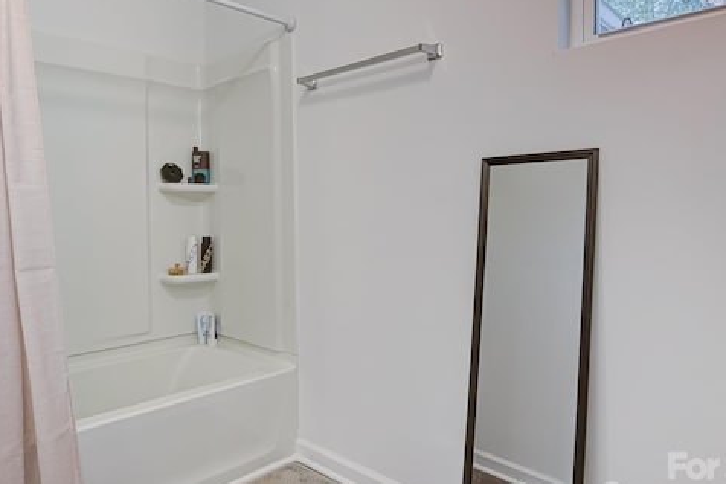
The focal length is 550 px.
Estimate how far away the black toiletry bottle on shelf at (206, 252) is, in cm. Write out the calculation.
Edges: (207, 235), (205, 273)
True size: about 20.7 cm
Size in pixels = sqrt((207 - 205)^2 + (273 - 235)^2) = 38 px
Depth = focal length * true size / size in pixels = 550 * 20.7 / 38 = 299.6 cm
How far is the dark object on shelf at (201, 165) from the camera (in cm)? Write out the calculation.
Edges: (197, 146), (197, 183)
True size: about 20.0 cm
Size in pixels = 183 - 146 = 37 px
Depth = focal length * true size / size in pixels = 550 * 20.0 / 37 = 297.3 cm
